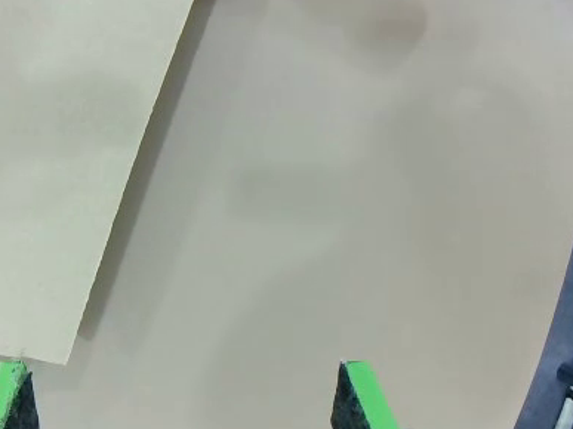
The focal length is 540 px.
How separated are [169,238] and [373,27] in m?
0.21

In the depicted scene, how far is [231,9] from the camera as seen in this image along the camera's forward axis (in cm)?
34.8

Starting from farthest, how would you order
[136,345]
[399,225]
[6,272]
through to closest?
[399,225] > [136,345] > [6,272]

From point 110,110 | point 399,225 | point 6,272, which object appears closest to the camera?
point 6,272

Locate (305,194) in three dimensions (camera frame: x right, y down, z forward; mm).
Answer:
(13, -13, 354)

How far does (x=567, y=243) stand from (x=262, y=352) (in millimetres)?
258

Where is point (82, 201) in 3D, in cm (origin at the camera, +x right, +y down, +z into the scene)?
(-11.5, -0.8, 28.6)

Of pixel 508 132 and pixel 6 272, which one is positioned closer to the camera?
pixel 6 272

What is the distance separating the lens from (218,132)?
13.55 inches

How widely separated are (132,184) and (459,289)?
0.788 ft

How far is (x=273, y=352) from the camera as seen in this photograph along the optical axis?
34.8cm

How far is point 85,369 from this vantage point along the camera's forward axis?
32.5cm

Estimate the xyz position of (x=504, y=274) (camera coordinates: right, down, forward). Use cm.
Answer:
(16.5, 4.3, 38.2)

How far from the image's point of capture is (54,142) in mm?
271

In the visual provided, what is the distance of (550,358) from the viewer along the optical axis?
4.393 feet

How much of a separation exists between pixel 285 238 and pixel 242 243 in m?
0.03

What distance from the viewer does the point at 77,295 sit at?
0.959 ft

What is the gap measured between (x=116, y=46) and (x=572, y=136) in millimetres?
352

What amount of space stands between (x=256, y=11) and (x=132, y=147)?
0.436ft

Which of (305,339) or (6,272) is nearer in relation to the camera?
(6,272)

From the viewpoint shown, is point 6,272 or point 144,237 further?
point 144,237

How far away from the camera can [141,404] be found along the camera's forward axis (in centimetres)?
33.1

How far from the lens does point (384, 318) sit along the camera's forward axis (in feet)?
1.19
